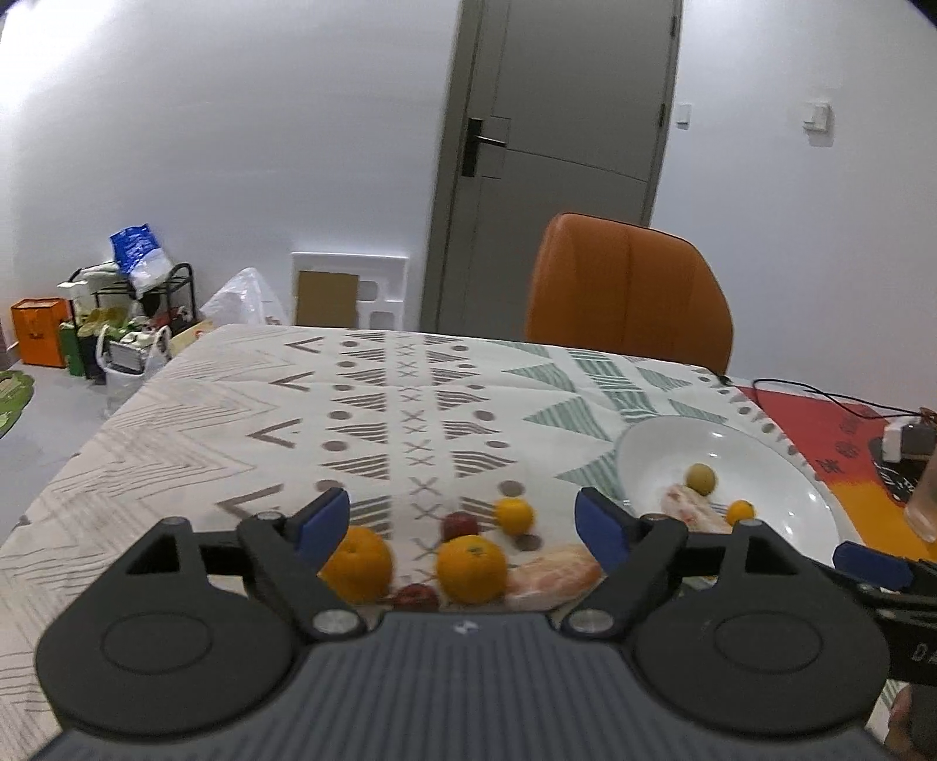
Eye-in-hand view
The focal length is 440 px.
Seen from the wrist camera, is moving the white plate located at (659,450) toward the small orange located at (515,516) a move to the right or to the left? Answer in JSON.
Answer: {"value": "left"}
To place the white plate located at (659,450) at the red fruit located at (457,524), which direction across the image would it travel, left or right? Answer in JSON.
Answer: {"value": "left"}
Is the small orange located at (515,516) too wide for gripper fingers that max out at 1 cm? Answer in JSON.
Answer: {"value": true}
